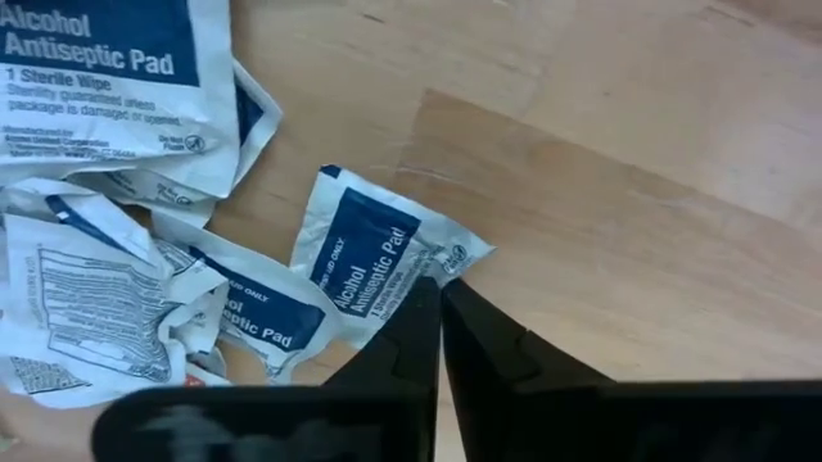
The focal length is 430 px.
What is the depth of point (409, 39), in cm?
7.9
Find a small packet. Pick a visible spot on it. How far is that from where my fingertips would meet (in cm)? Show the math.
Where the fingertips would meet: at (450, 304), depth ≈ 10.9 cm
Small packet: at (375, 241), depth ≈ 9.8 cm
Forward = object depth - fingertip depth = 9.8 - 10.9 = -1.1 cm
Right of the fingertips ≈ -1.8 cm
Down from the fingertips ≈ -1.6 cm
Distance = sqrt(forward^2 + right^2 + down^2) = sqrt((-1.1)^2 + (-1.8)^2 + (-1.6)^2) = 2.6 cm
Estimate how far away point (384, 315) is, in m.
0.11
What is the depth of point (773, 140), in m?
0.09
